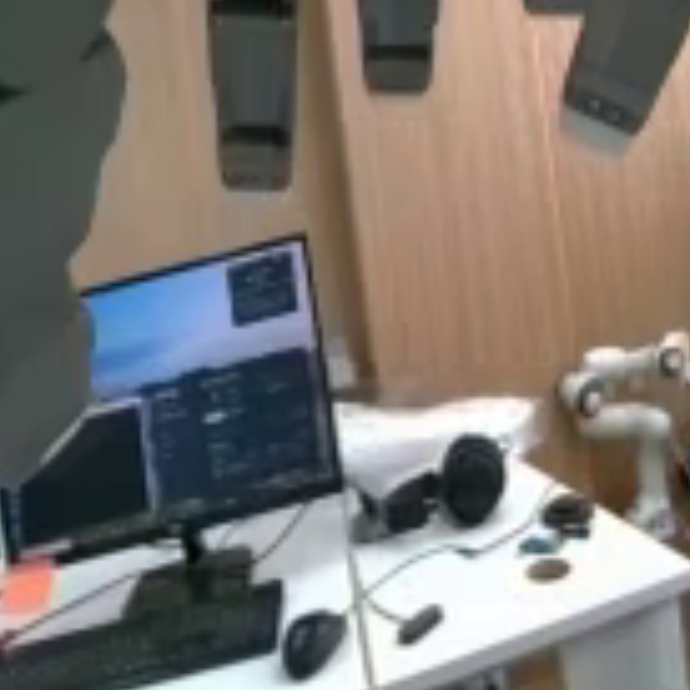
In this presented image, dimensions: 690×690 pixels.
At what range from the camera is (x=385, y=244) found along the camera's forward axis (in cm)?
275.1

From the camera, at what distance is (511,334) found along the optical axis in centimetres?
290.1

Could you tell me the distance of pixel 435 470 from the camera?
127.3cm

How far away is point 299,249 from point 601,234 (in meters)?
2.22

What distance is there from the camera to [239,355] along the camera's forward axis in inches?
45.39

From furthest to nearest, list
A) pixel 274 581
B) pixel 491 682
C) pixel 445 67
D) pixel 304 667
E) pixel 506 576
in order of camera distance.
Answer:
pixel 445 67, pixel 491 682, pixel 274 581, pixel 506 576, pixel 304 667

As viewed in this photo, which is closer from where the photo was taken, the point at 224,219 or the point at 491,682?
the point at 491,682

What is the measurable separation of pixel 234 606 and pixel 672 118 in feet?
9.30

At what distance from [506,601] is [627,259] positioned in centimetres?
243.2

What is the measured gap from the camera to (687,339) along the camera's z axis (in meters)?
2.86

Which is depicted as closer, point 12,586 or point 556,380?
point 12,586

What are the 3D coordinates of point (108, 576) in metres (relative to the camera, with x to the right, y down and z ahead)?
(-0.435, 0.320, 1.294)

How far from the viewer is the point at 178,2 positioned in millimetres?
2796

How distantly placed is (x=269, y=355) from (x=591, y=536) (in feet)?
1.77

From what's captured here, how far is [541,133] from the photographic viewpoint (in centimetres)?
290.4

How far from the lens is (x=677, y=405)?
3145 mm

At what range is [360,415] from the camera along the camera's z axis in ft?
4.13

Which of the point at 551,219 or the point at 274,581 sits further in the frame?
the point at 551,219

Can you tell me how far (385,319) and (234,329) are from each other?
1642 mm

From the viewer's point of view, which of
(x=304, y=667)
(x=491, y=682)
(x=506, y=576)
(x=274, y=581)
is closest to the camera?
(x=304, y=667)

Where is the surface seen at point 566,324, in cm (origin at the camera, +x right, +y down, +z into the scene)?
(95.4, -6.7, 296.8)

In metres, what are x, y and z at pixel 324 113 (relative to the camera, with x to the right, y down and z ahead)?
(-0.086, -0.749, 2.920)

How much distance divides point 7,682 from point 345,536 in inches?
21.22
